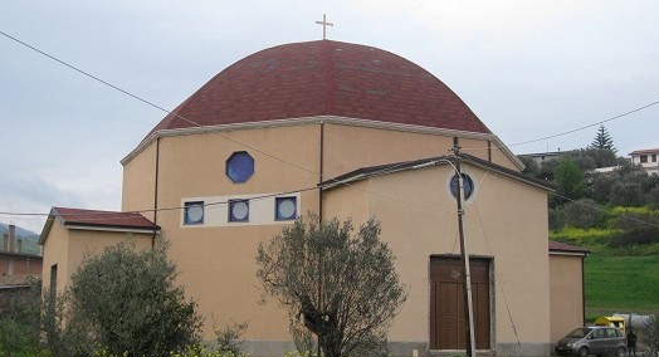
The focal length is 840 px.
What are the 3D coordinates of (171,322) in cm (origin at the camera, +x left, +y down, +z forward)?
(288, 263, 1530)

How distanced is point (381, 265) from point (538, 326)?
472 inches

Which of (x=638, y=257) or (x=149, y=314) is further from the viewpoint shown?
(x=638, y=257)

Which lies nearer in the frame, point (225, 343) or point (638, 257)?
point (225, 343)

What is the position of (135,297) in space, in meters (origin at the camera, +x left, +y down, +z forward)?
(3.48, 2.13, 15.01)

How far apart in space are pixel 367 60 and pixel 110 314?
18867 millimetres

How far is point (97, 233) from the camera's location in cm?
2823

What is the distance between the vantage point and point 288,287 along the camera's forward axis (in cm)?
1610

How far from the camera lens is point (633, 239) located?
238 feet

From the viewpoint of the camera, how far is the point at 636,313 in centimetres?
5067

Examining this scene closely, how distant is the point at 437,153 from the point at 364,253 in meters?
13.5

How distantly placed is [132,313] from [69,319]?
1.28 meters

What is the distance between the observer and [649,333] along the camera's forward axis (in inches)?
1471

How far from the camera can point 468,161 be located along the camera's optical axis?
25.8 meters

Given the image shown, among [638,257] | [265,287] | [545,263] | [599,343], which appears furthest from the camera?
[638,257]

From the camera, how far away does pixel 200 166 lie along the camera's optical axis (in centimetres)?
2910

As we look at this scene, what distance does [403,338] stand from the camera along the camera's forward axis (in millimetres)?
24176

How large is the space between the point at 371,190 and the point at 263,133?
539cm

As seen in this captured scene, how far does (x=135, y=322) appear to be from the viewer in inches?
582

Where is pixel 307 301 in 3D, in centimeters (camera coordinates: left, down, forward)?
(42, 234, 1607)

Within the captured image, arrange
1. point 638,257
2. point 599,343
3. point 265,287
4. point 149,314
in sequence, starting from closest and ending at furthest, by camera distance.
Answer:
point 149,314 < point 265,287 < point 599,343 < point 638,257

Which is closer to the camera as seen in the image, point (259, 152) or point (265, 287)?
point (265, 287)

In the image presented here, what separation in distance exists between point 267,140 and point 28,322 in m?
14.1
